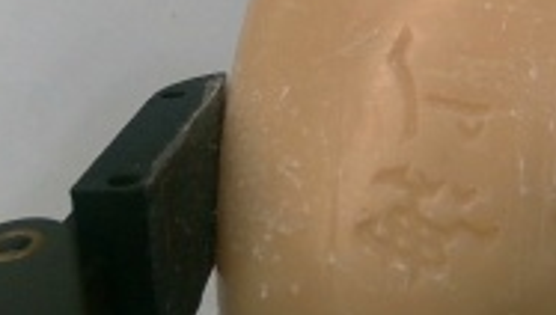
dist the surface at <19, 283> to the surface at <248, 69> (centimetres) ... 3.8
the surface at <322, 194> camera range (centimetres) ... 7.6
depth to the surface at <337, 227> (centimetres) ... 7.4
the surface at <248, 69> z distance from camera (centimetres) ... 8.8
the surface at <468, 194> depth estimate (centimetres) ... 7.2
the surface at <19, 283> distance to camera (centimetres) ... 6.9
